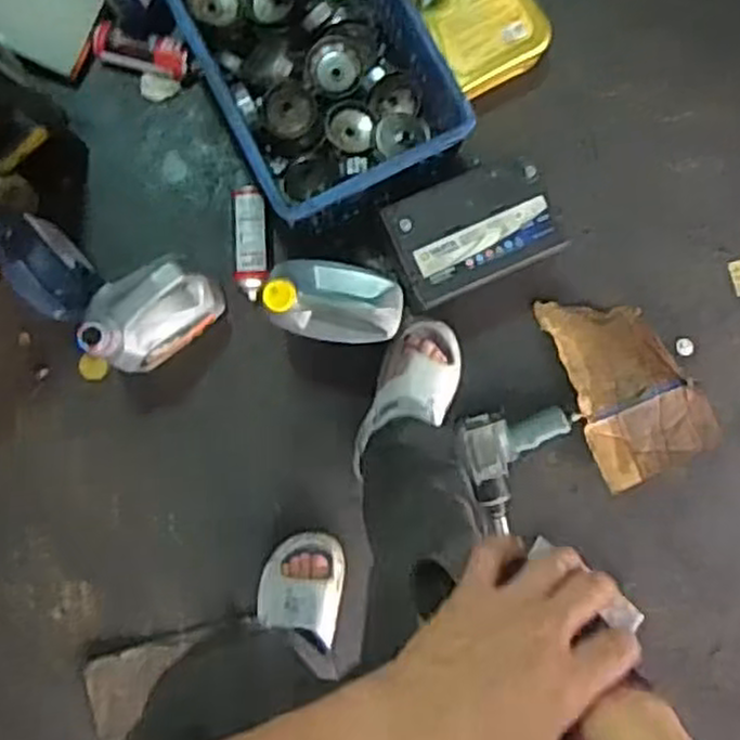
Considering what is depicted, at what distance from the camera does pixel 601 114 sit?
4.509 ft

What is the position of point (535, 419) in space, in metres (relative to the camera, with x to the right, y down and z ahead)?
(0.285, 0.077, 1.388)

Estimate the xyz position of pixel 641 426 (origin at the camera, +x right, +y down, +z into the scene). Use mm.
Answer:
(474, 90, 1410)

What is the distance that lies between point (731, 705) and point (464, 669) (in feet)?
4.003

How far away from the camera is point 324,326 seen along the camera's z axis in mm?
1153

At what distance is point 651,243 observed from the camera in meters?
1.415

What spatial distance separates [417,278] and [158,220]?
1.648 ft

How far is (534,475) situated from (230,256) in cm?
63.4

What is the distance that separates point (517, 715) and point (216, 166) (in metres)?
1.141

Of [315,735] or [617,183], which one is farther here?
[617,183]

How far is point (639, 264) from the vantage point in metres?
1.415

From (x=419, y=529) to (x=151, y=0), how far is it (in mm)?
922

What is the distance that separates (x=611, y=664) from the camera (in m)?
0.478

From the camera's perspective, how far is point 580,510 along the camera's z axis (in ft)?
4.594

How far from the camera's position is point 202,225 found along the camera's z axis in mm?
1388

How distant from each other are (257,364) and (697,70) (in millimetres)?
971

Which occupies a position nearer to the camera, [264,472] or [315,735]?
[315,735]

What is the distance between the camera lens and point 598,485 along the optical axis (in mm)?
1402

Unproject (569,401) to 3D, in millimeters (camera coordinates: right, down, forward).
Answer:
(346, 46, 1397)

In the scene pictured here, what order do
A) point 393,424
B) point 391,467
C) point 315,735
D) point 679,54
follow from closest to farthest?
point 315,735, point 391,467, point 393,424, point 679,54

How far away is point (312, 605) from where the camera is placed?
4.416ft

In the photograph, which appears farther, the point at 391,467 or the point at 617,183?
the point at 617,183

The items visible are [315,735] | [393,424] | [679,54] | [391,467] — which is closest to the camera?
[315,735]
